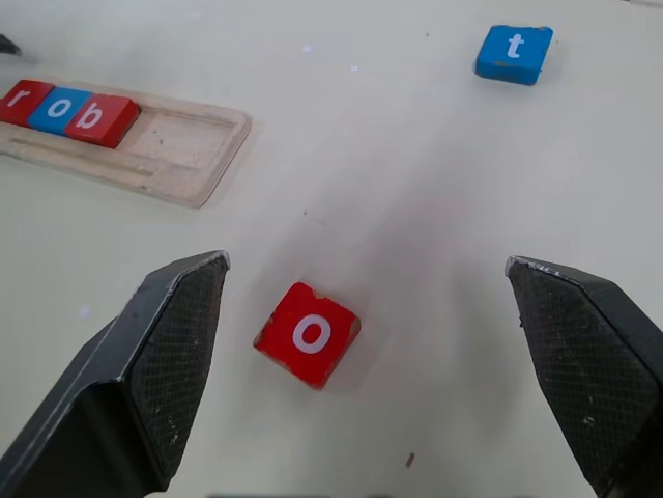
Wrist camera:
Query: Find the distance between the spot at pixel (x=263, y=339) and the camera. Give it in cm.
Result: 14.9 centimetres
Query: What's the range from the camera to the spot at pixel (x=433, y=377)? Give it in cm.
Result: 14.1 centimetres
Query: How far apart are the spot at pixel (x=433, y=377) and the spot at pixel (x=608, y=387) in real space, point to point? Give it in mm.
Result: 79 millimetres
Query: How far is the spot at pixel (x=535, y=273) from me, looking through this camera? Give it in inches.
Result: 3.6 inches
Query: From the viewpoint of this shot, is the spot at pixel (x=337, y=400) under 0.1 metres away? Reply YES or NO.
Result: NO
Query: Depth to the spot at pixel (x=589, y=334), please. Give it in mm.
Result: 71 millimetres
